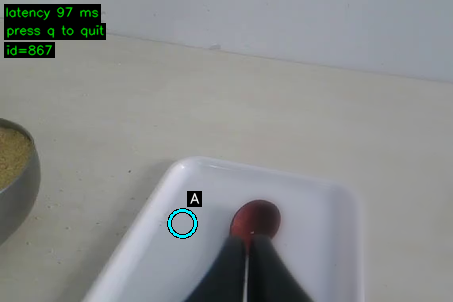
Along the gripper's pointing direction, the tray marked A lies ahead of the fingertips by 8.9 in.
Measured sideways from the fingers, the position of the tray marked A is 2.5 in to the left.
